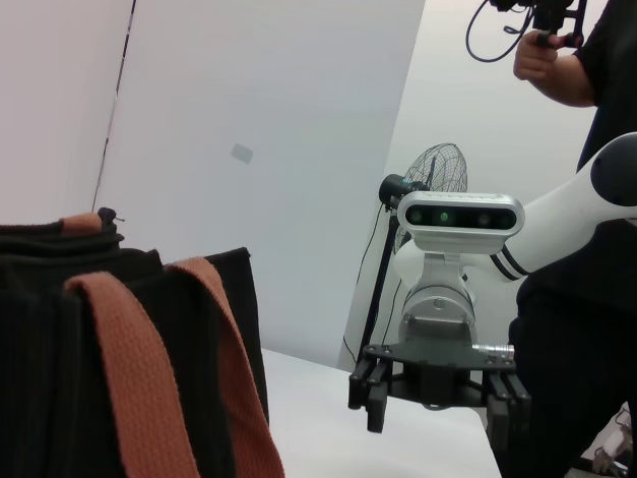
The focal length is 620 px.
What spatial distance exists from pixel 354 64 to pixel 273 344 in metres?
0.412

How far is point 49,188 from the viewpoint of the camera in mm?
784

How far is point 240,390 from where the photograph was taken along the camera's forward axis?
220 mm

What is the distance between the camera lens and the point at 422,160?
2932 mm

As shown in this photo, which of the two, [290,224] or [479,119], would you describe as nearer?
[290,224]

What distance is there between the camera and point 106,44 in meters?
0.830

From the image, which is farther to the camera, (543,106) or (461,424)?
(543,106)

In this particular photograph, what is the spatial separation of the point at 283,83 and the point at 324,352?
0.387 m

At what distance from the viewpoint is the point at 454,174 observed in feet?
9.566

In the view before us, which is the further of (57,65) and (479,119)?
(479,119)

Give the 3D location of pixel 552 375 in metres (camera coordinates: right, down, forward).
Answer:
(0.341, 0.200, 0.913)

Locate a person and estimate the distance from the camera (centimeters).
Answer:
(570, 312), 89.9 centimeters

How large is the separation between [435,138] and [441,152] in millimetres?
70

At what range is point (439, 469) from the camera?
0.635 metres

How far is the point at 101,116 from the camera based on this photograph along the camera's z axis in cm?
86.4

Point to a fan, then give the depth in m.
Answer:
(432, 175), 2.919 m

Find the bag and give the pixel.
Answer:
(54,353)

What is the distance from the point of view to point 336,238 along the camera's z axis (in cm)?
88.0

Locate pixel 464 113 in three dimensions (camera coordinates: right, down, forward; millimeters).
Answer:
(675, -580, 2885)

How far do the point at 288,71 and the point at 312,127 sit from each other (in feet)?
0.274
